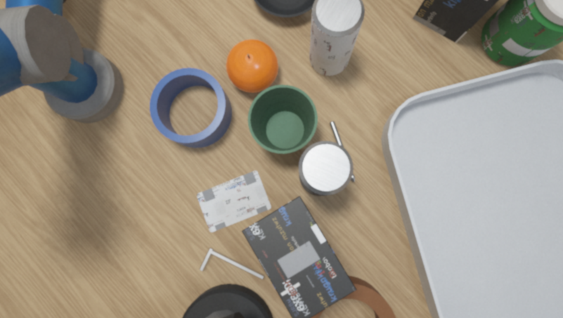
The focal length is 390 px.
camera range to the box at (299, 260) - 33.0 cm.
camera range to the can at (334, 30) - 39.1 cm.
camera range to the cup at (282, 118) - 51.7 cm.
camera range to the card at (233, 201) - 51.2 cm.
